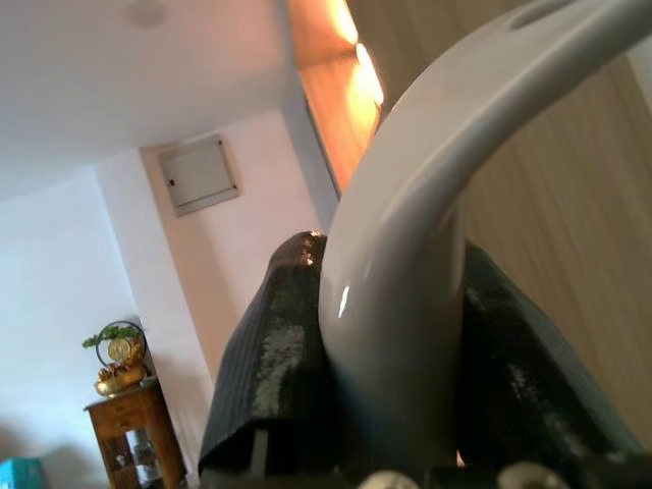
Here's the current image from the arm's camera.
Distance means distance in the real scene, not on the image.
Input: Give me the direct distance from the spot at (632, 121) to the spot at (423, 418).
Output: about 92.1cm
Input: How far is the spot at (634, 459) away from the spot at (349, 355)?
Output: about 5.9cm
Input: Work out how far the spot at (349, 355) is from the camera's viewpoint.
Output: about 6.1cm
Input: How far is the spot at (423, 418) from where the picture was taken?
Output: about 6.1cm
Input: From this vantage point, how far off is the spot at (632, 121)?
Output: about 76.1cm
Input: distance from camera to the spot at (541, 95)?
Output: about 7.7cm
